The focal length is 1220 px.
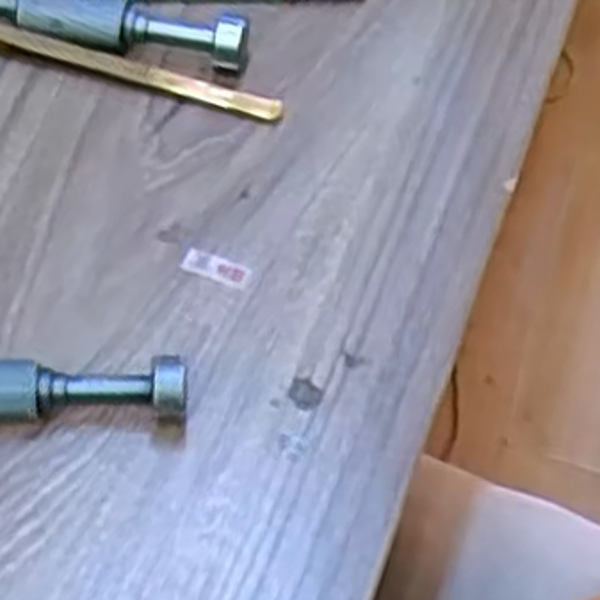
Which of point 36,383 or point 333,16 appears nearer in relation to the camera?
point 36,383

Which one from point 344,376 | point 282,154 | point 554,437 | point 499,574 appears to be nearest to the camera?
point 344,376

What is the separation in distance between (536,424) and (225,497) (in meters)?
0.919

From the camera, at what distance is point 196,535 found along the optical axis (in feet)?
0.998

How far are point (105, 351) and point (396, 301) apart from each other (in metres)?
0.084

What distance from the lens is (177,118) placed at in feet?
1.258

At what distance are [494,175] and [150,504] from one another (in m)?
0.151

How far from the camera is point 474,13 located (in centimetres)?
41.8

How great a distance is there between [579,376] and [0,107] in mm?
941

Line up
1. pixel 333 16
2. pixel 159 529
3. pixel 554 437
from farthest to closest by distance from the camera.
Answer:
pixel 554 437, pixel 333 16, pixel 159 529

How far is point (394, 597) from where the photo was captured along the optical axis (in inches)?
18.66

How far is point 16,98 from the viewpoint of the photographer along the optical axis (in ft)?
1.259

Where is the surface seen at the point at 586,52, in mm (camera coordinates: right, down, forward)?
(336, -290, 1475)

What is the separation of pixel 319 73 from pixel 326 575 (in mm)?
172

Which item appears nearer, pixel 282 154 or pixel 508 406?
pixel 282 154

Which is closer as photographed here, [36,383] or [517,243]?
[36,383]

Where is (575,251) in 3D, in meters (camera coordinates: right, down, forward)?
(0.297, -0.051, 1.338)

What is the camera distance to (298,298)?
348 mm

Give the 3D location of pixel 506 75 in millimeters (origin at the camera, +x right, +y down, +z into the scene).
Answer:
(67, -72, 404)

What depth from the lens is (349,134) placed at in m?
0.385

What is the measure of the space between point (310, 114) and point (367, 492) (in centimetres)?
12.9

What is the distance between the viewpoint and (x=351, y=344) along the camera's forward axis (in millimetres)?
341

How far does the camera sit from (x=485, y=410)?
1.195 meters
